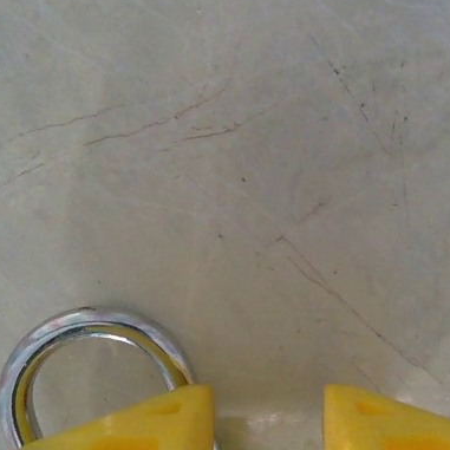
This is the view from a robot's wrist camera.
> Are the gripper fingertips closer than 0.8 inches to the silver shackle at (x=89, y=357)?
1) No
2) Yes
1
